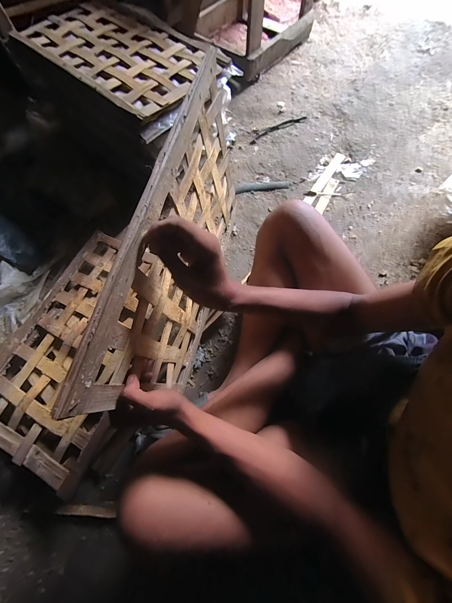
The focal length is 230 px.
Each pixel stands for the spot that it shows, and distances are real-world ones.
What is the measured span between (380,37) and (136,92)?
49.21 inches

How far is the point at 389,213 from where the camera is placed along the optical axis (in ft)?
2.29

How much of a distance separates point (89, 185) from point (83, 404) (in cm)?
75.6

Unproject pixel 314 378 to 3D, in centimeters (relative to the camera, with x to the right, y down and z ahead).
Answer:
(15.8, 13.6, 40.9)

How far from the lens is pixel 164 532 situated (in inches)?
11.29

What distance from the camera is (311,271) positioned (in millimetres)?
460

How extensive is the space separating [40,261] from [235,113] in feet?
3.02

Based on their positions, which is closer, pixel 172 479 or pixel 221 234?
pixel 172 479

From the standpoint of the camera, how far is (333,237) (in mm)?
459

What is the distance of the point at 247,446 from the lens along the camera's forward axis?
325 millimetres

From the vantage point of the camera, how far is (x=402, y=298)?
0.29 metres

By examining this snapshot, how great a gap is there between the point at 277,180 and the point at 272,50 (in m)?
0.68

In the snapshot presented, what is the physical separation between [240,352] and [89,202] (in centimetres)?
69.0

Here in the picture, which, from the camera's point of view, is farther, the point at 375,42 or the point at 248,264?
the point at 375,42

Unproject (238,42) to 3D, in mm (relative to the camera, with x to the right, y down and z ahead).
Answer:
(60, -1218, 1082)

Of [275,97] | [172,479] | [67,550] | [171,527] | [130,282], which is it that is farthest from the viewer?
[275,97]

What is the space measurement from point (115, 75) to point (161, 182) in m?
0.56

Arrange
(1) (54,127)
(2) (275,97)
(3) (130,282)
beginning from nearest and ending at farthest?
(3) (130,282)
(1) (54,127)
(2) (275,97)

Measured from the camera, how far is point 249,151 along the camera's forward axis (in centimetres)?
86.4

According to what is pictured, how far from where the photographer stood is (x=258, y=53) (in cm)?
91.4

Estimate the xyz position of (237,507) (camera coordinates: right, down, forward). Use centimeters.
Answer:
(1.6, 28.4, 31.7)

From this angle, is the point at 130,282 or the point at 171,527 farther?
the point at 171,527

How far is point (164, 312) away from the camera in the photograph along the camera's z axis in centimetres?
36.7
